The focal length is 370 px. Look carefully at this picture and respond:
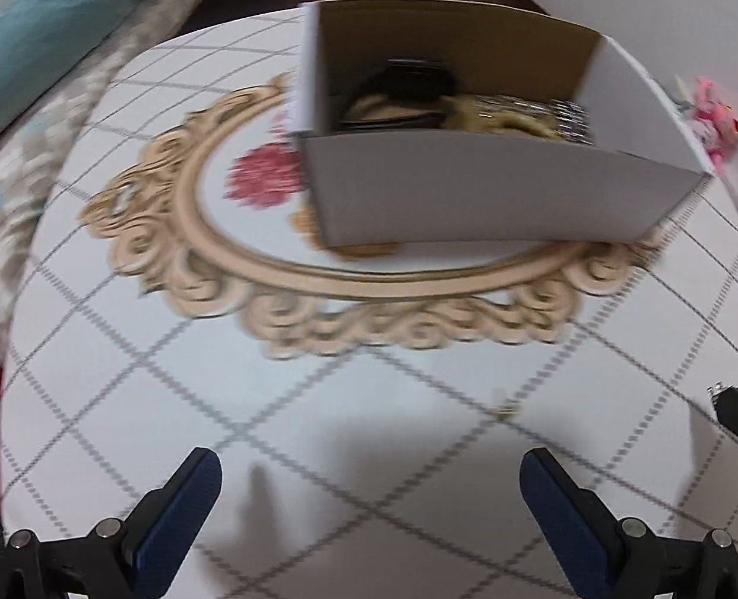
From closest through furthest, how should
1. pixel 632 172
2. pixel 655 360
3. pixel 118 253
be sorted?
1. pixel 632 172
2. pixel 655 360
3. pixel 118 253

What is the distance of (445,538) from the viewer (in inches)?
4.71

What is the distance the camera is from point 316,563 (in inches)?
4.58

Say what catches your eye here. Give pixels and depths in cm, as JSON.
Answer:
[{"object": "open white cardboard box", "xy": [490, 190], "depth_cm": 13.0}]

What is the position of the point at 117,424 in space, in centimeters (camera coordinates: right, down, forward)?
(-12.1, 5.6, 13.6)

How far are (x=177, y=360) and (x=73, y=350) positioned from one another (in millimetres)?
75

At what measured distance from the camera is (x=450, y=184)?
12.7cm

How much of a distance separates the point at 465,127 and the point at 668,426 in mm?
199

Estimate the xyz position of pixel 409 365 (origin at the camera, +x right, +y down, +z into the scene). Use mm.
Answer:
(17, 27, 146)

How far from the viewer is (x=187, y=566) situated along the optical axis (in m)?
0.113

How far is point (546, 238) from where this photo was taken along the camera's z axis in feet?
0.543

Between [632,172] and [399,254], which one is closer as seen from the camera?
[632,172]

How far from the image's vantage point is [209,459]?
0.096 metres

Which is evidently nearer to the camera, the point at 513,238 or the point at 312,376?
the point at 312,376

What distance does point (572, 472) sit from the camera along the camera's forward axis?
0.127 metres

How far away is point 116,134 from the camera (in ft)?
0.691

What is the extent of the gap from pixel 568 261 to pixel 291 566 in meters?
0.190

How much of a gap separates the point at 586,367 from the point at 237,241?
6.91 inches
